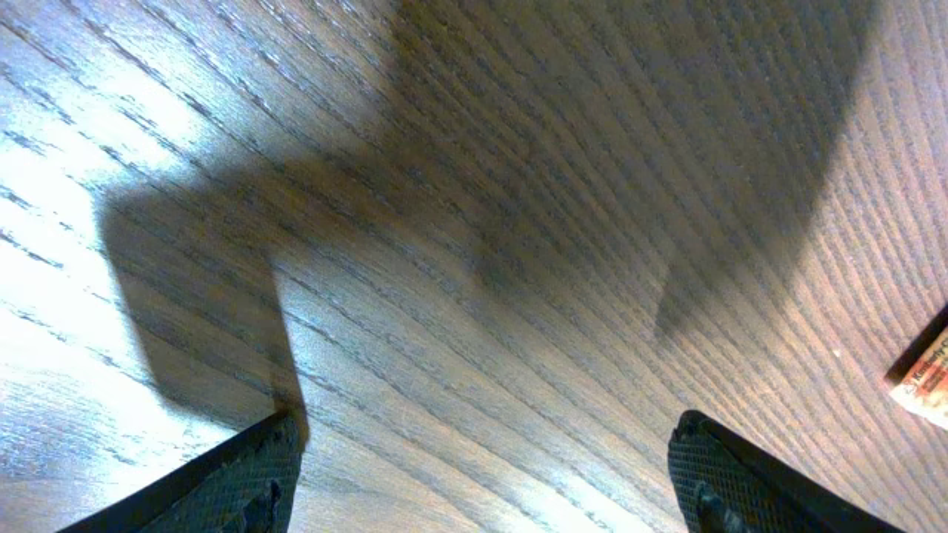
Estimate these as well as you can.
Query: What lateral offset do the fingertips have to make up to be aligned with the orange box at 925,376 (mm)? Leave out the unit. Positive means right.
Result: 130
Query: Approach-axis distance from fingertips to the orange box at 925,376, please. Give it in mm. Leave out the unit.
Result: 39
